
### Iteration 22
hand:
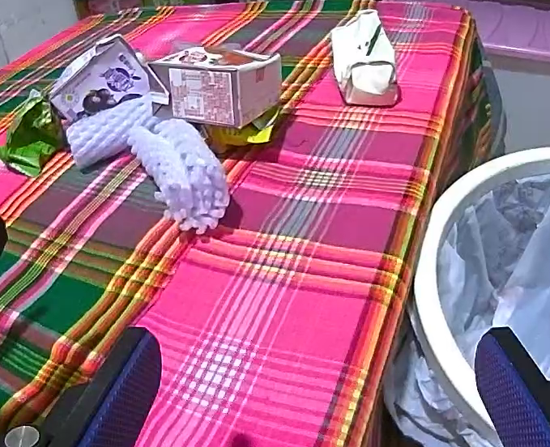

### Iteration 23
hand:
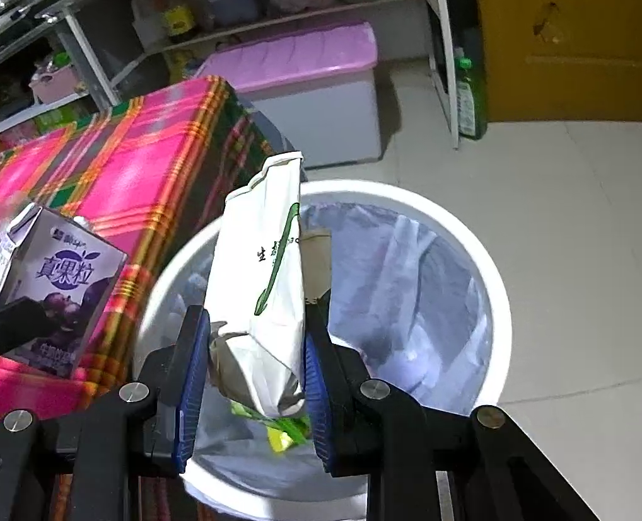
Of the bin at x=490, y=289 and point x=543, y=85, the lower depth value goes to the bin at x=490, y=289.
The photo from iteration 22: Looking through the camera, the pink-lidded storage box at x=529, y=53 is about 0.845 meters away.
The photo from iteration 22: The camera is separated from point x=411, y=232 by 0.248 meters.
